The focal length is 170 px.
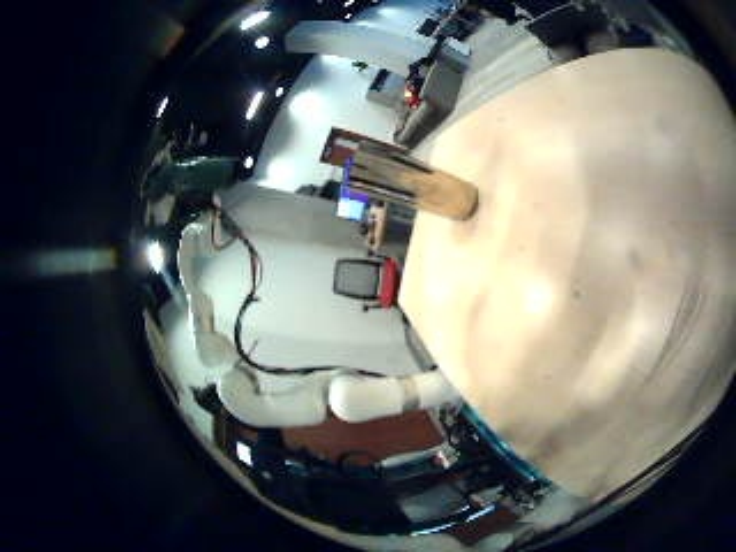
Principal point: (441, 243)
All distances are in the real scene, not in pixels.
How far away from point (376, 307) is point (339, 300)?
2.012 ft

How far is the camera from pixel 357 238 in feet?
7.288

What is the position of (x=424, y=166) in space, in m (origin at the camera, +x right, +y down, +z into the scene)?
(-0.035, -0.154, 0.330)

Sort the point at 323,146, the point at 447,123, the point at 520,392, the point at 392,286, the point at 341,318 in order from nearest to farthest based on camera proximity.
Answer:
the point at 520,392 → the point at 392,286 → the point at 341,318 → the point at 447,123 → the point at 323,146

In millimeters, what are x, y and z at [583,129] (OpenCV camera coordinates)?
(229, -184, 194)

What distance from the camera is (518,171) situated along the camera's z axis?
308 millimetres

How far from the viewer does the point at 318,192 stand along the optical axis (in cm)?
236.6

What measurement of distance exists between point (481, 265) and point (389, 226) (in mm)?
2210

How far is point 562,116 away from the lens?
0.226 m

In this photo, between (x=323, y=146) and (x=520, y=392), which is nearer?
(x=520, y=392)

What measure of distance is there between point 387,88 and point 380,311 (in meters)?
3.974

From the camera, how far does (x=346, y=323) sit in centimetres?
178.1

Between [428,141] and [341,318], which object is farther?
[428,141]

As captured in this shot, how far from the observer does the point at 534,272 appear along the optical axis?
24.8 cm

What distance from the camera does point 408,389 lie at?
321 mm

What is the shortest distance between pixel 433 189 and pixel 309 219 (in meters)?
2.270

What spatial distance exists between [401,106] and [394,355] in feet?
14.495

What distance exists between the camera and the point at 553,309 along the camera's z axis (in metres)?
0.209

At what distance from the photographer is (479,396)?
0.266 m

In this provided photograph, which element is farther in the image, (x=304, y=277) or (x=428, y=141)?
(x=428, y=141)

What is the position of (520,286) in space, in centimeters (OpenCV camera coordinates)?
(13.0, 7.1, 26.4)

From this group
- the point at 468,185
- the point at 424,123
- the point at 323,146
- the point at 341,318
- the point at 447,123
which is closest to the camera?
the point at 468,185
